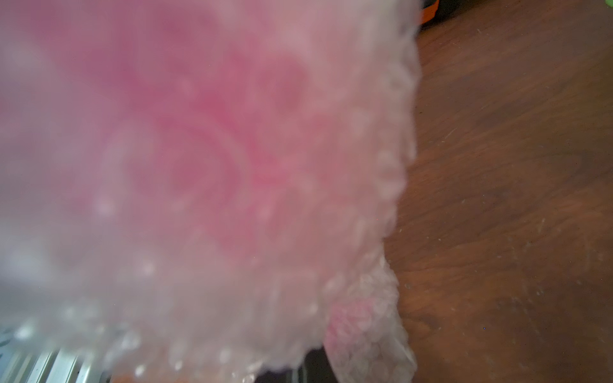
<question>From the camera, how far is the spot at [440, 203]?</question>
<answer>around 136 mm</answer>
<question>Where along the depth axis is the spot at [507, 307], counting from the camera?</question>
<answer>around 98 mm</answer>
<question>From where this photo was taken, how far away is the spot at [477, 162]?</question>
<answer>around 144 mm</answer>
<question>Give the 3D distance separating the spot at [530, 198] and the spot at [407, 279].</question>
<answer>around 83 mm</answer>
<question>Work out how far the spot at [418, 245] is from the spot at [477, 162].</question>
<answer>around 71 mm</answer>
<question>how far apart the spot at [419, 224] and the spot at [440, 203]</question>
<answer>around 19 mm</answer>
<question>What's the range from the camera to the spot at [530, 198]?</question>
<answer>around 121 mm</answer>
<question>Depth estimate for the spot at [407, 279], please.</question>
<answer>around 118 mm</answer>
